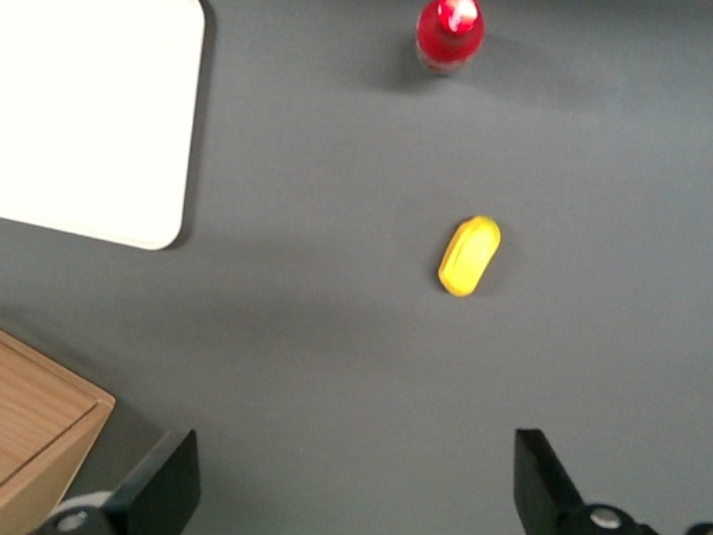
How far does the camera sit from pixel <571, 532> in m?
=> ~0.091 meters.
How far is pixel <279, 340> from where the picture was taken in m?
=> ~0.600 meters.
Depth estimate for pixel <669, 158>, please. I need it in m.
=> ~0.509 meters.
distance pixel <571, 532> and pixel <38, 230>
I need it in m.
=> ~0.636 meters.
